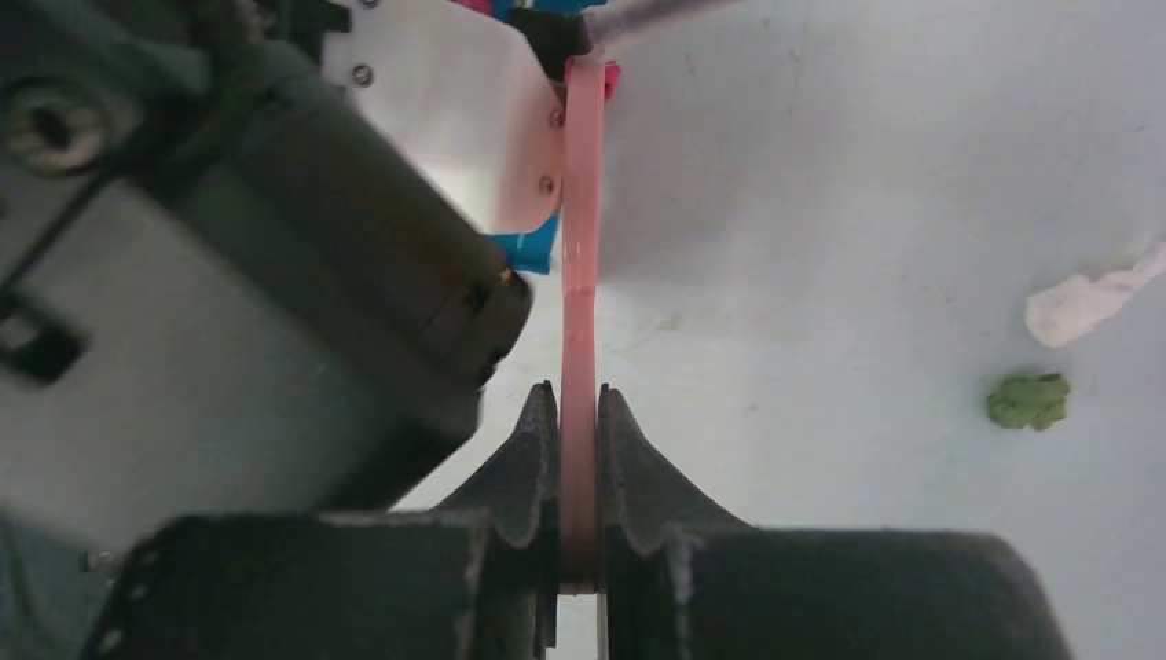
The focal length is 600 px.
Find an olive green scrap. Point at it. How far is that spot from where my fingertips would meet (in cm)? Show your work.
Where the fingertips would meet: at (581, 397), depth: about 14.9 cm
Olive green scrap: at (1027, 402), depth: about 32.4 cm
Ahead = object depth - fingertip depth = 32.4 - 14.9 = 17.5 cm
Right of the fingertips: about 24.4 cm
Down from the fingertips: about 2.3 cm
Straight-line distance = sqrt(ahead^2 + right^2 + down^2) = sqrt(17.5^2 + 24.4^2 + 2.3^2) = 30.1 cm
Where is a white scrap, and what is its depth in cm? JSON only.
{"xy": [1085, 301], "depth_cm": 31.3}
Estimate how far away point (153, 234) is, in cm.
5.6
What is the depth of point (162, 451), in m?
0.062
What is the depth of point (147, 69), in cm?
6.1
